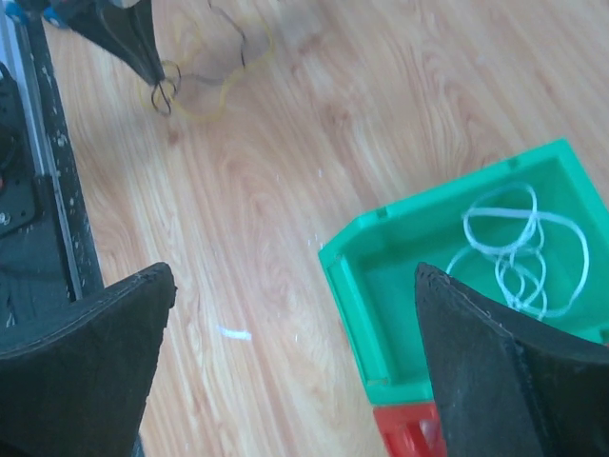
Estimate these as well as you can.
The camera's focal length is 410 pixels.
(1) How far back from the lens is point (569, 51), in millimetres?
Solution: About 345 mm.
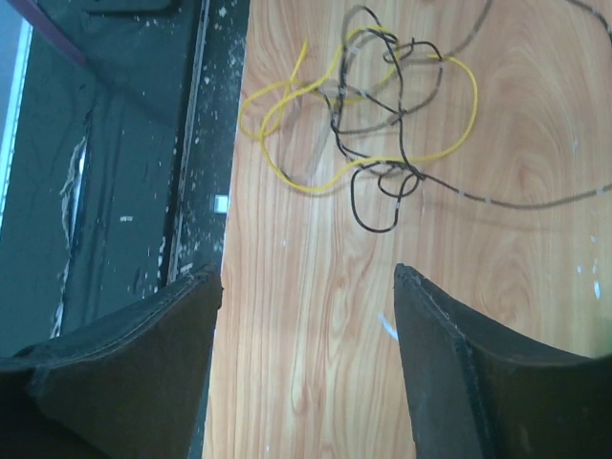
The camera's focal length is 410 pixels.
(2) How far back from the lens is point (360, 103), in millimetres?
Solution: About 248 mm.
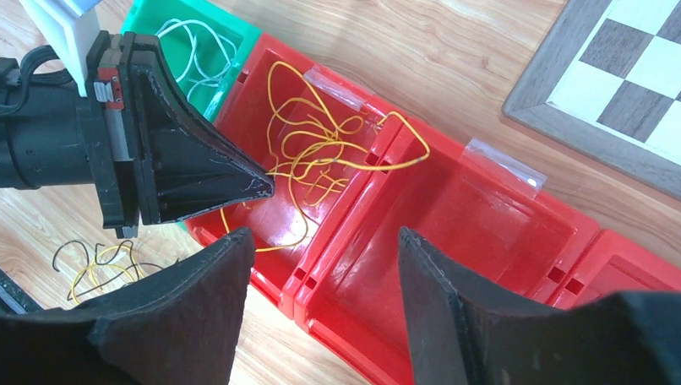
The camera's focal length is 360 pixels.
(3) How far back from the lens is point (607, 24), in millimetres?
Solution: About 238 mm.
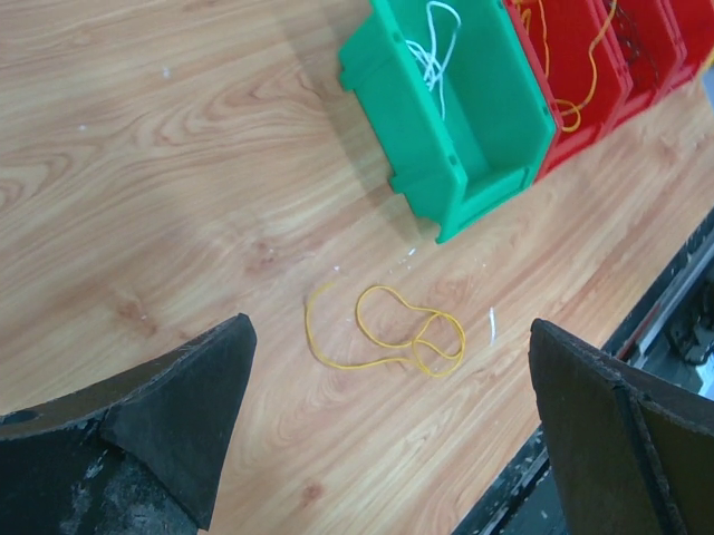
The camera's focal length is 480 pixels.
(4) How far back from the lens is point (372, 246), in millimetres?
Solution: About 384 mm.
